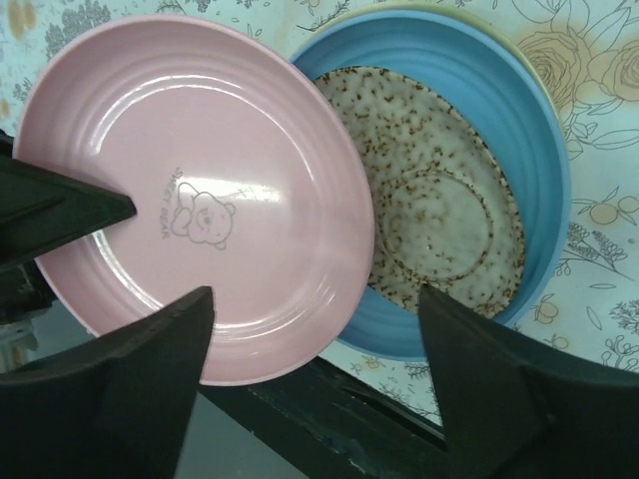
**Tell me the sideways offset of the pink plate @ (167, 110) relative to the end effector.
A) right 0.080 m
B) left 0.080 m**
B)

**Tell the distance of the fingers tips to the blue plate @ (431, 47).
A) 0.146 m
B) 0.091 m
C) 0.056 m**
A)

**would 0.14 m of forward travel leave the gripper short of the pink plate @ (167, 110)
A) Yes
B) No**
B)

